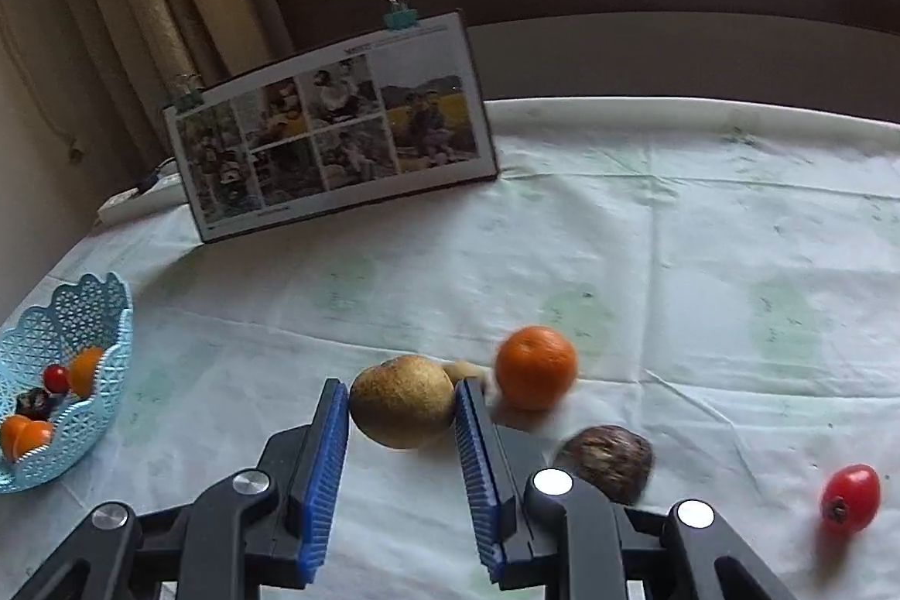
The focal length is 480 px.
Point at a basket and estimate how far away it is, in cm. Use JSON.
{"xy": [42, 380], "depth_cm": 32.6}
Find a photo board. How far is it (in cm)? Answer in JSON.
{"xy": [328, 131], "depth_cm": 38.7}
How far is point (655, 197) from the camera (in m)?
0.299
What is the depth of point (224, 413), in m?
0.260
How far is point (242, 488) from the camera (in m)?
0.072
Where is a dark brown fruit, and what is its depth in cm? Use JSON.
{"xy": [607, 459], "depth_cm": 15.5}
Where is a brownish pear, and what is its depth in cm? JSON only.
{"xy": [397, 406], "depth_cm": 11.3}
